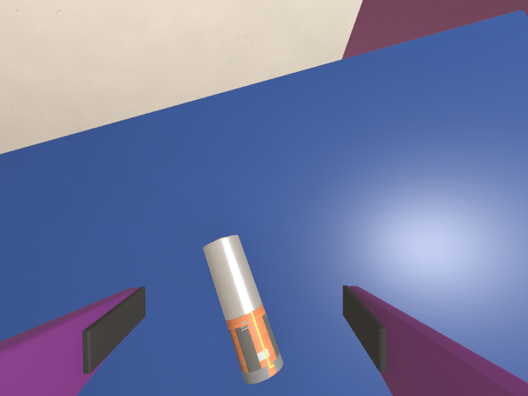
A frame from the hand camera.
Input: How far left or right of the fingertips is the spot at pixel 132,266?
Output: 7.1 cm to the left.
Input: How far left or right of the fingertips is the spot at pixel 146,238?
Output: 6.4 cm to the left.
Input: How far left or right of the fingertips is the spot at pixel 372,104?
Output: 8.6 cm to the right.
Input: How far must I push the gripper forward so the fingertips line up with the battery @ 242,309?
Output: 0.8 cm.
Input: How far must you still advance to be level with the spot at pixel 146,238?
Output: 3.9 cm.
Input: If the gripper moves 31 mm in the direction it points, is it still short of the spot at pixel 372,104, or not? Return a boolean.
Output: True
